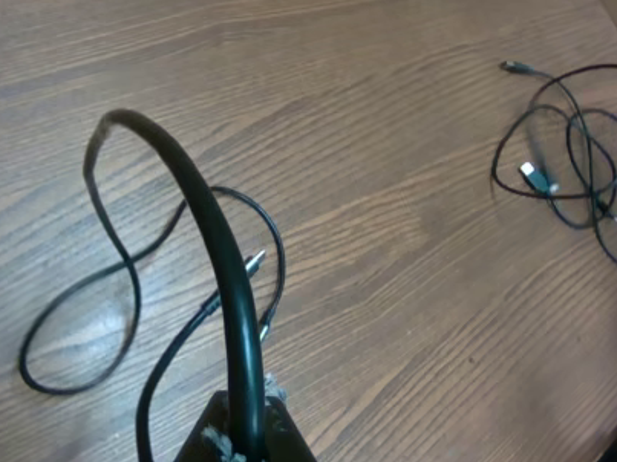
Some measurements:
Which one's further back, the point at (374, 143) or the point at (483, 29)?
The point at (483, 29).

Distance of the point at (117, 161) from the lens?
Approximately 41.6 cm.

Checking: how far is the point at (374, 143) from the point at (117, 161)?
Approximately 27.3 cm.

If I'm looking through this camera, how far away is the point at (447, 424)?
Approximately 49.3 cm.

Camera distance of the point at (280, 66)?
Approximately 52.3 cm.

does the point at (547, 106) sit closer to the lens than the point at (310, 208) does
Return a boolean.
False

